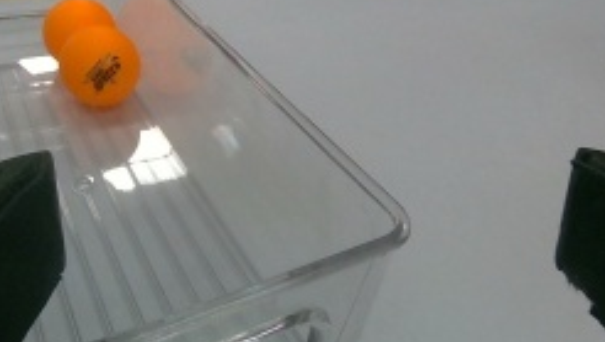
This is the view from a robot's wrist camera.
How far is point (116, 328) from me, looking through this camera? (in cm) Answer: 17.6 cm.
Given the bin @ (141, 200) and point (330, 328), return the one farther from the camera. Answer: The bin @ (141, 200).
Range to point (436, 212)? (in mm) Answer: 253 mm.
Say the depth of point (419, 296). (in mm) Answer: 211 mm.
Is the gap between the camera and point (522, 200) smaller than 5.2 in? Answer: No.
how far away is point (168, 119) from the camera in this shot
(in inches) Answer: 10.1 in.
